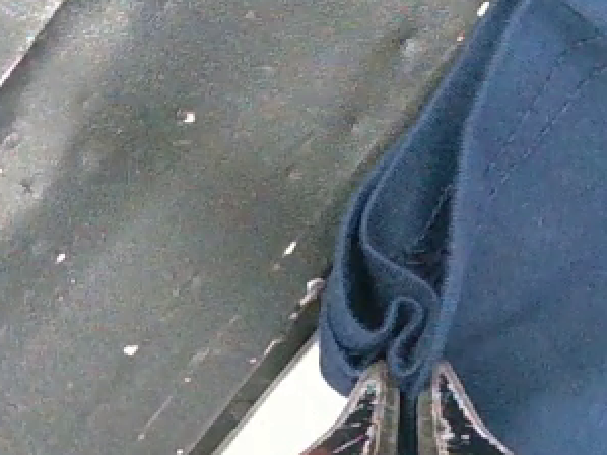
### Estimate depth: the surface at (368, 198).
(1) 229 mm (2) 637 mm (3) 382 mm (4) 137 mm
(4) 137 mm

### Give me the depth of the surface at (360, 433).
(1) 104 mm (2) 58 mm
(1) 104 mm

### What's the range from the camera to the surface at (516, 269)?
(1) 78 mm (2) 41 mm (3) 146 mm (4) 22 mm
(3) 146 mm

